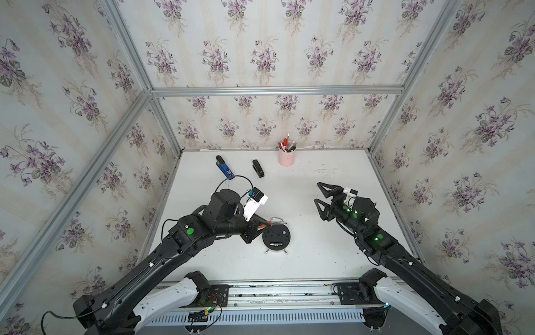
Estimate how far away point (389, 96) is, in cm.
101.4
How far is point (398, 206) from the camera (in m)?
1.047
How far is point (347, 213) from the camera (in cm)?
64.7
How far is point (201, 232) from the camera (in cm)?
45.7
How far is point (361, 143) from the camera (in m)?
1.262
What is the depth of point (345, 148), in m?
1.274
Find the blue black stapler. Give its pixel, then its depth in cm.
(223, 167), 110.1 cm
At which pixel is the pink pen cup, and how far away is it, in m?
(286, 155), 1.085 m
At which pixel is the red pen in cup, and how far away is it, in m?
(285, 140), 1.091 m
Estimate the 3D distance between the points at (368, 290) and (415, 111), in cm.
79.3
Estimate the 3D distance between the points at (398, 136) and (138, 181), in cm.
127.7
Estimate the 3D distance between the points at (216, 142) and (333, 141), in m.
0.714
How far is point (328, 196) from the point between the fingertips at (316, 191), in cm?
9.1
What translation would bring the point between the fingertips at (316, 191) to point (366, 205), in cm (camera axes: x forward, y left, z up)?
-18.3, -9.8, -1.8
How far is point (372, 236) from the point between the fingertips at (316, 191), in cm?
24.0
